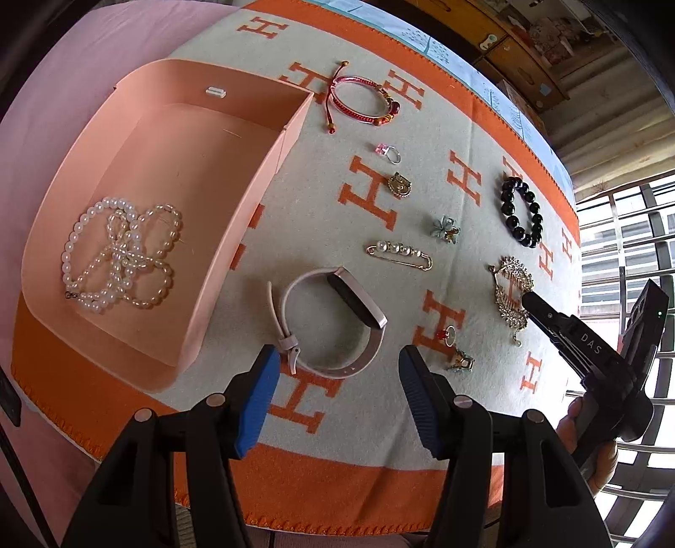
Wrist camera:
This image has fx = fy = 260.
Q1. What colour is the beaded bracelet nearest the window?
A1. The beaded bracelet is black.

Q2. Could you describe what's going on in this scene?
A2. Various pieces of jewellery and a wrist band are spread out on a cloth patterned with the letter H, next to an open box holding a beaded strand. Gripper jaws reach in from the bottom edge, and another hand-held gripper comes in from the right. A barred window and some wooden furniture are in the background.

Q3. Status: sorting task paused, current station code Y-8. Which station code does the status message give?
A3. Station code Y-8.

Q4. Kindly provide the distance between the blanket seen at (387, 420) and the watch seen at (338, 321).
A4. 83 millimeters

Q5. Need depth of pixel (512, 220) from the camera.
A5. 223 millimeters

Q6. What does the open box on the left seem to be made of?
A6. It seems to be made of plastic.

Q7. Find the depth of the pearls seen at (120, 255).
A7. 118 millimeters

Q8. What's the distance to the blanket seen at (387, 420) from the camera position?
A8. 167 millimeters

